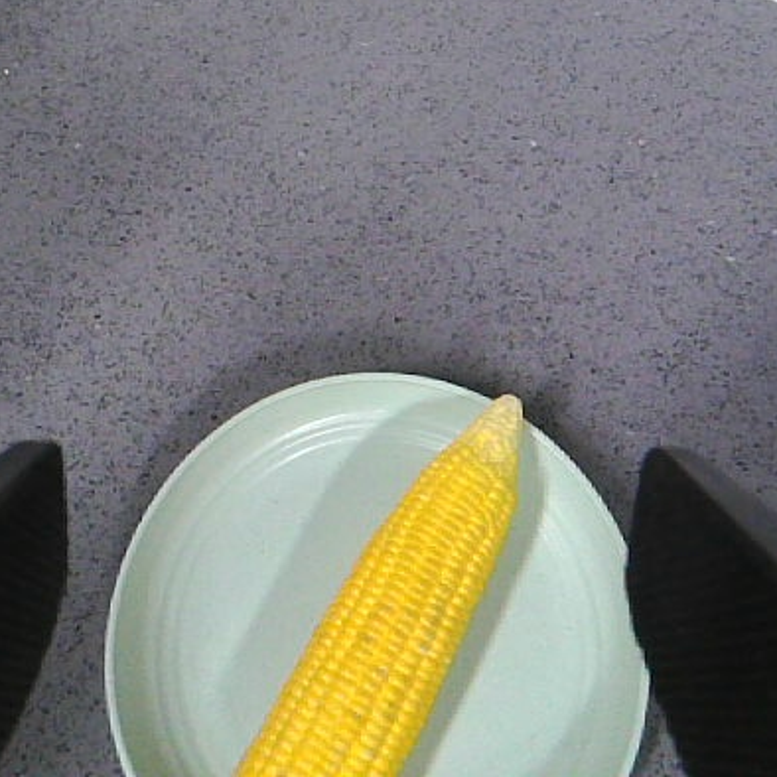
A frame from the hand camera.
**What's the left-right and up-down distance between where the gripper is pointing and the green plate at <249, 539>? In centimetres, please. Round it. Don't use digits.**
Left: four centimetres and down: seventeen centimetres

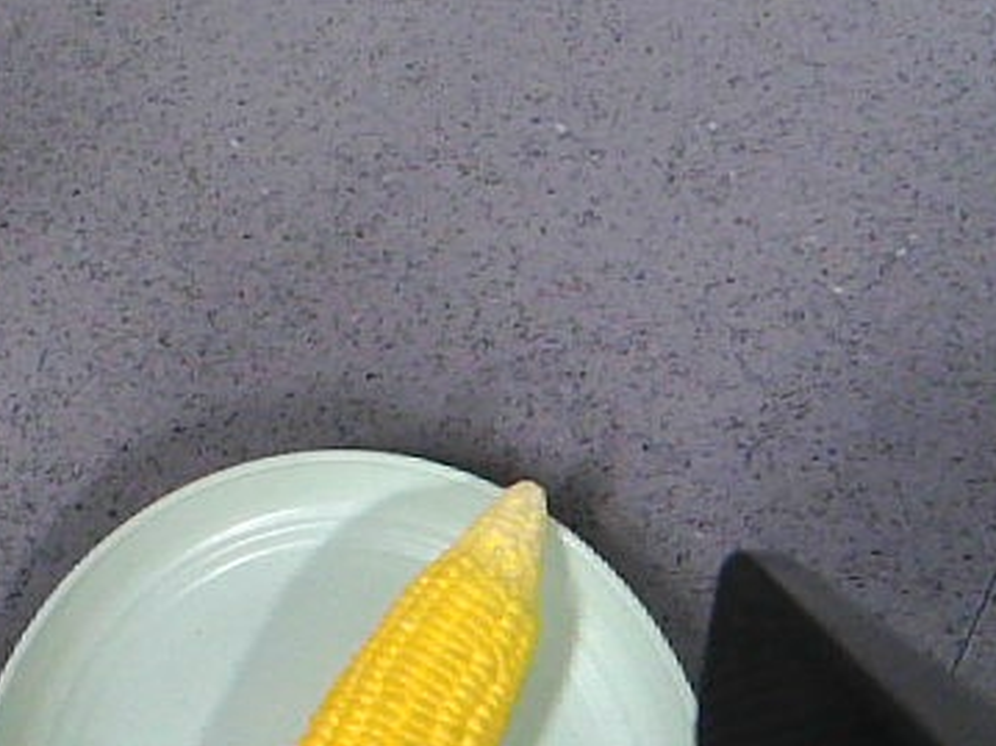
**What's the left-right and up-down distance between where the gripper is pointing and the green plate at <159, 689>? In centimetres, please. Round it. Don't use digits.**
Left: four centimetres and down: seventeen centimetres

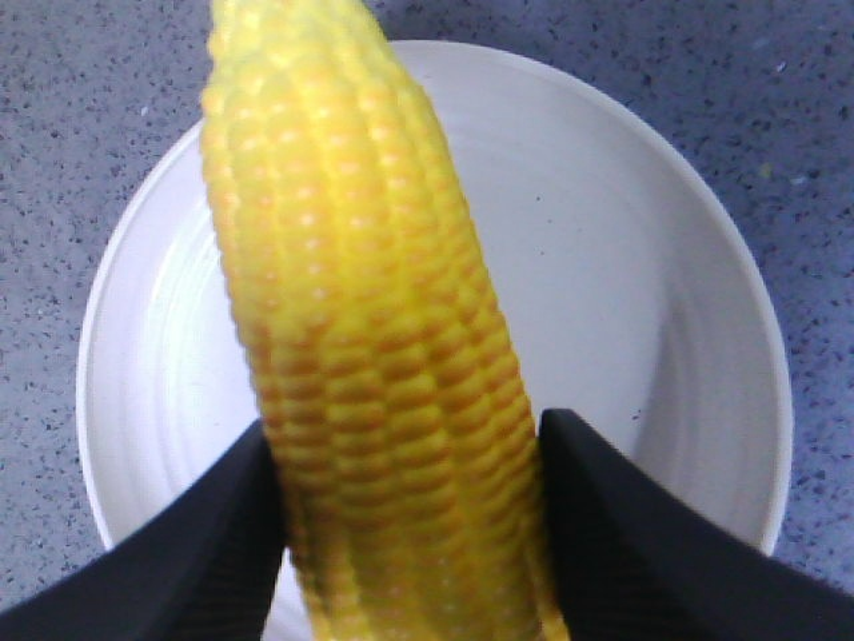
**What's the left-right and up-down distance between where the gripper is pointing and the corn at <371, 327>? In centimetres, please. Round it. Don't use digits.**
Left: one centimetre and up: three centimetres

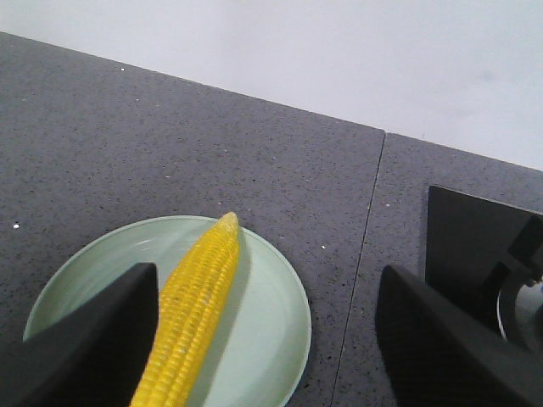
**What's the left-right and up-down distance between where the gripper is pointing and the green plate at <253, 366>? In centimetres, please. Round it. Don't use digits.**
Left: one centimetre and down: fifteen centimetres

